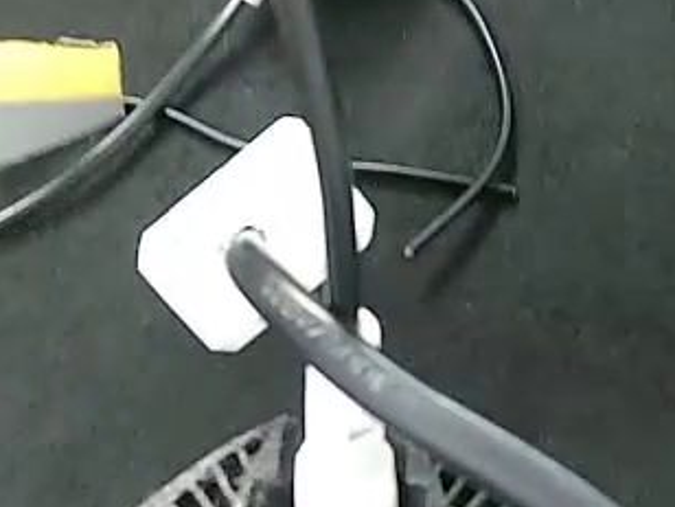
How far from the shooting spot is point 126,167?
0.988 feet

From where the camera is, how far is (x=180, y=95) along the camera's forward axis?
0.31m

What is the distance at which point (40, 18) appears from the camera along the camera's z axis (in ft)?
1.08

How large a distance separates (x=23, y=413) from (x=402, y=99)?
0.14 meters

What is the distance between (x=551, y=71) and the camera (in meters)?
0.28

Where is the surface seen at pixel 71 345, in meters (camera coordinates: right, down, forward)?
(-0.074, 0.026, 0.284)

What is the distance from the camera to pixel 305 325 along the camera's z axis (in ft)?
0.38

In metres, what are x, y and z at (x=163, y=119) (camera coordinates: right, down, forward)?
(-0.052, -0.039, 0.304)

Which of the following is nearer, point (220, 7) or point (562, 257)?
point (562, 257)

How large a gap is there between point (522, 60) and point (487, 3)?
0.073 ft

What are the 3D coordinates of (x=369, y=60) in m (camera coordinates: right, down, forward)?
(0.010, -0.056, 0.297)

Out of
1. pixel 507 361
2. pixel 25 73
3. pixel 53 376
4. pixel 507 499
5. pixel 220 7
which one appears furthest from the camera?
pixel 220 7

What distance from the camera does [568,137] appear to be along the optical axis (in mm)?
275

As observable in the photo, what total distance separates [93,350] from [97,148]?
0.06m

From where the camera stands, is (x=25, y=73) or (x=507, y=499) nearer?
(x=507, y=499)

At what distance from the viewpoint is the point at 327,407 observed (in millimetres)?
123

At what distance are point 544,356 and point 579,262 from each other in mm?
28

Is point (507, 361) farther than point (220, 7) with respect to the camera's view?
No

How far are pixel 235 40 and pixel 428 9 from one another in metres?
0.06

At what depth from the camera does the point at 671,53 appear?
27.7 cm

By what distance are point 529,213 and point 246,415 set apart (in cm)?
9.4

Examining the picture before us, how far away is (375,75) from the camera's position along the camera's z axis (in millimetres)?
295

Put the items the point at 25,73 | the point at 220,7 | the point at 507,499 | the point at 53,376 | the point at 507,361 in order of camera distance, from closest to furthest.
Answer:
the point at 507,499 < the point at 25,73 < the point at 507,361 < the point at 53,376 < the point at 220,7
